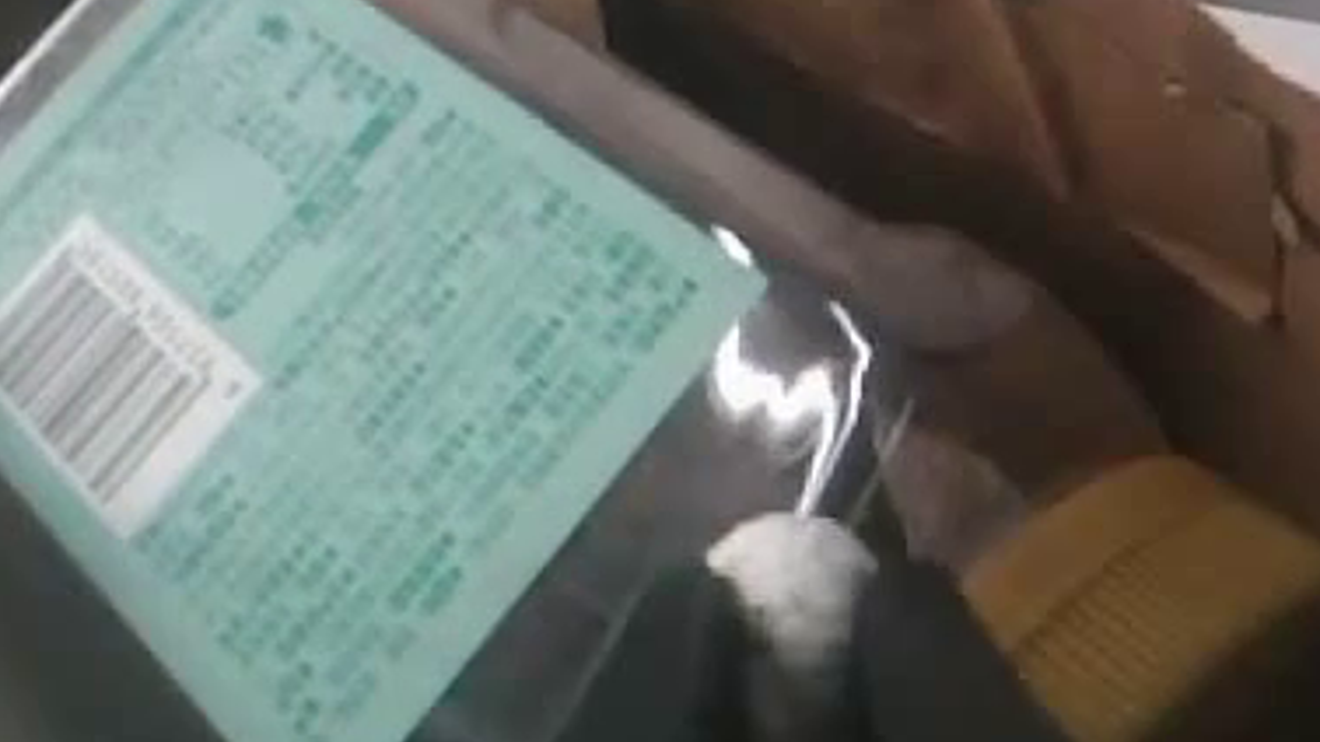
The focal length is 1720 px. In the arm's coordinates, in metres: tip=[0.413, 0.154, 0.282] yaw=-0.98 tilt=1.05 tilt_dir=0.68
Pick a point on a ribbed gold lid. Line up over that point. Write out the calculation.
Ribbed gold lid: pixel (1171, 582)
Spot straight below the gripper: below the image
Offset right in the image: about 0.033 m
Offset up in the image: about 0.025 m
Image right, in the arm's axes = (cos(yaw), sin(yaw)) = (cos(-0.98), sin(-0.98)) = (0.557, -0.830)
Image up, in the arm's axes = (-sin(yaw), cos(yaw)) = (0.830, 0.557)
Move = offset right * image right + offset up * image up = 0.033 * (0.557, -0.830) + 0.025 * (0.830, 0.557) = (0.039, -0.013) m
Target = tip + move = (0.413, 0.154) + (0.039, -0.013) = (0.452, 0.141) m
Length of the move = sqrt(0.039^2 + (-0.013)^2) = 0.041 m
Lined up before moving (within 0.02 m)? 0.041 >= 0.02, so no
